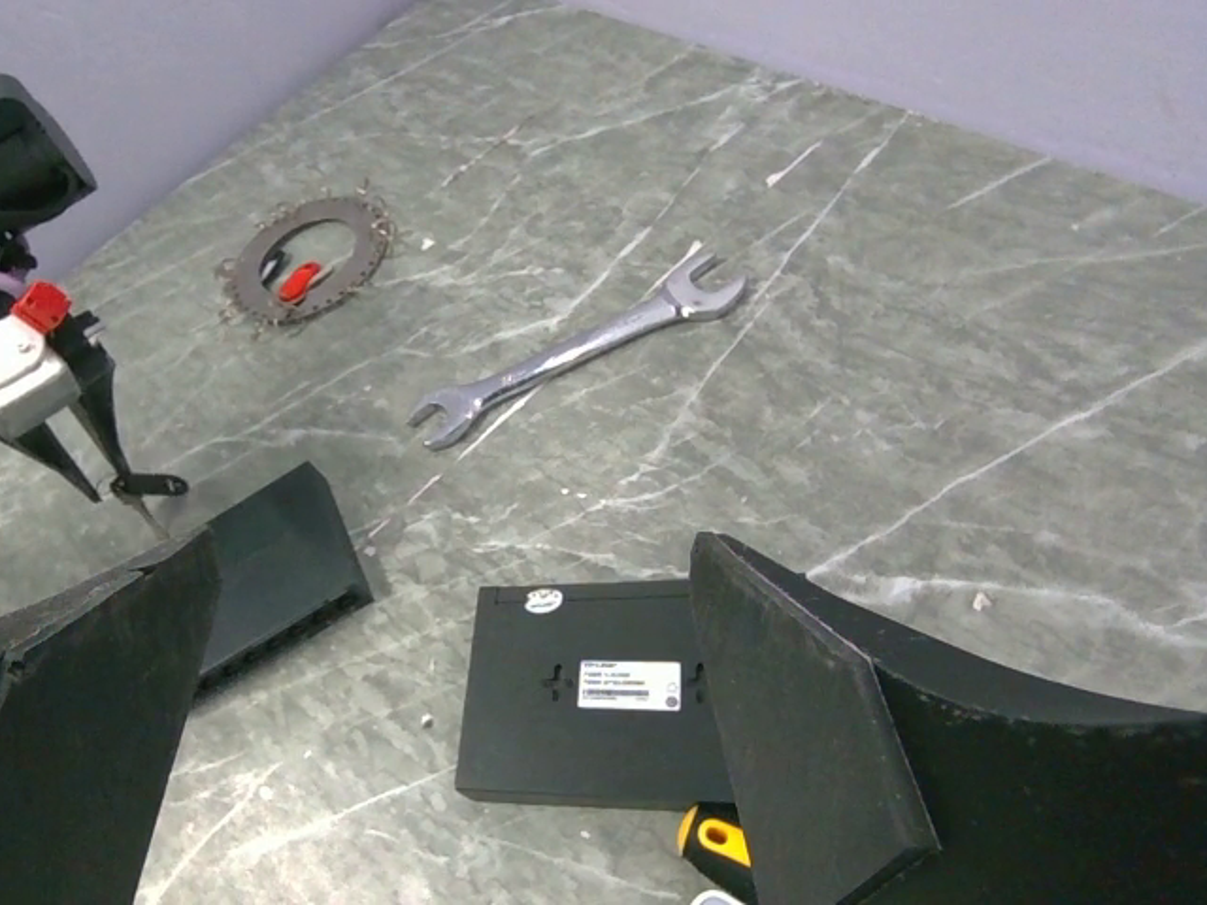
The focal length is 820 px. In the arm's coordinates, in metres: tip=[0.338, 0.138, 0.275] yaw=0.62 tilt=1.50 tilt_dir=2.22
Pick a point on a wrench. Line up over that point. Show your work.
Wrench: pixel (679, 302)
Where the gripper would land: (674, 830)
Error right in the picture ≈ 0.042 m
Error up in the picture ≈ 0.294 m
Picture right, in the arm's axes = (cos(yaw), sin(yaw)) = (cos(0.62), sin(0.62)) = (0.814, 0.581)
Picture up, in the arm's axes = (-sin(yaw), cos(yaw)) = (-0.581, 0.814)
Move = error right × picture right + error up × picture up = 0.042 × (0.814, 0.581) + 0.294 × (-0.581, 0.814) = (-0.137, 0.264) m
Goal = tip + move = (0.338, 0.138) + (-0.137, 0.264) = (0.201, 0.402) m
Length of the move = √((-0.137)² + 0.264²) = 0.297 m
Lined up before the move (within 0.02 m)? 0.297 ≥ 0.02, so no
